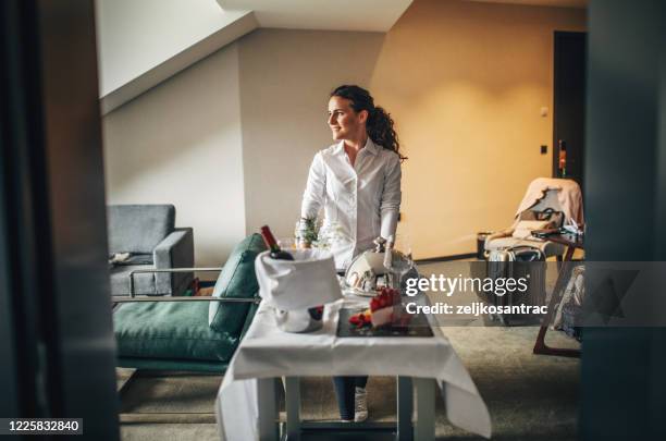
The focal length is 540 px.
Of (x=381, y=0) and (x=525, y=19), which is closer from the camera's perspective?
(x=381, y=0)

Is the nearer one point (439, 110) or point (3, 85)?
point (3, 85)

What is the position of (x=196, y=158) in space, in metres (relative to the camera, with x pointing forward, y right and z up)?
(5.84, -1.48, 0.67)

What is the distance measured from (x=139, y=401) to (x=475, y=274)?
3.95 meters

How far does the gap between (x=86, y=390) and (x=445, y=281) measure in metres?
5.40

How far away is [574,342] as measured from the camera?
3.83 metres

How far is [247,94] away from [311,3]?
134cm

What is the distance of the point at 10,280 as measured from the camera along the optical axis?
811 millimetres

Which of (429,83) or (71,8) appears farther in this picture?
(429,83)

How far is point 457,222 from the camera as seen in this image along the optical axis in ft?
22.3

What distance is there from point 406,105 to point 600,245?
501cm

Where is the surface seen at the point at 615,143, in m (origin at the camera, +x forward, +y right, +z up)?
(1.46, 0.77, 0.21)

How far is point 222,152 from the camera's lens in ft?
19.3

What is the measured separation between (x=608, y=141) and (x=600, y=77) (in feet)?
0.59

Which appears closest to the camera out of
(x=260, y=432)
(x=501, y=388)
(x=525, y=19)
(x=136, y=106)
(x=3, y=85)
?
(x=3, y=85)

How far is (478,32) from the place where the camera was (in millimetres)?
6523

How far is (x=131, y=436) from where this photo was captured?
8.45ft

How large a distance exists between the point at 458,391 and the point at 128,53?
409 centimetres

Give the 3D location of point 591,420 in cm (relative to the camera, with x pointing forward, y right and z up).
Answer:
(162, 78, -60)

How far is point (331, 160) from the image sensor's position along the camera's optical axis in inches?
105

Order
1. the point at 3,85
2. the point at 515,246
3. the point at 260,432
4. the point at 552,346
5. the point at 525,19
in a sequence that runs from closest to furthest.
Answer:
the point at 3,85 → the point at 260,432 → the point at 552,346 → the point at 515,246 → the point at 525,19

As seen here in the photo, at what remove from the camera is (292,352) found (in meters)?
1.53

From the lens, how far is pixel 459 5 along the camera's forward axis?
6.42 meters
